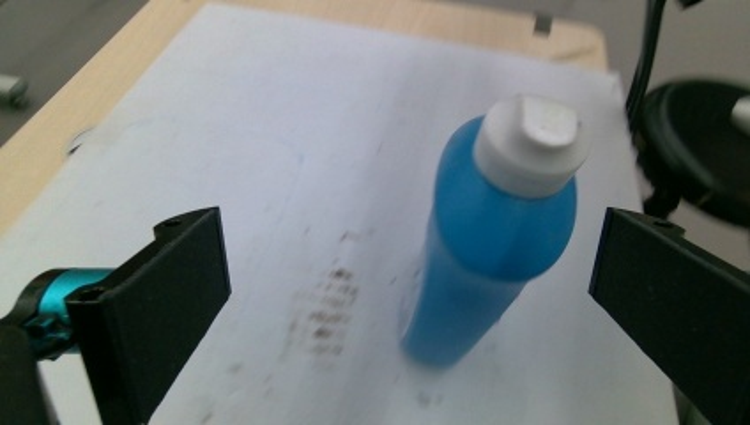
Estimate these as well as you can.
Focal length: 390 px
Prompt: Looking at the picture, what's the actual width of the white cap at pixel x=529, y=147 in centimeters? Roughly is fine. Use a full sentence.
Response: The width across the white cap at pixel x=529, y=147 works out to 3 cm.

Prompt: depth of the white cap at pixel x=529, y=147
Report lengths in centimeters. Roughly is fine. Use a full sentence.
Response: The photo places the white cap at pixel x=529, y=147 at a depth of 12 cm.

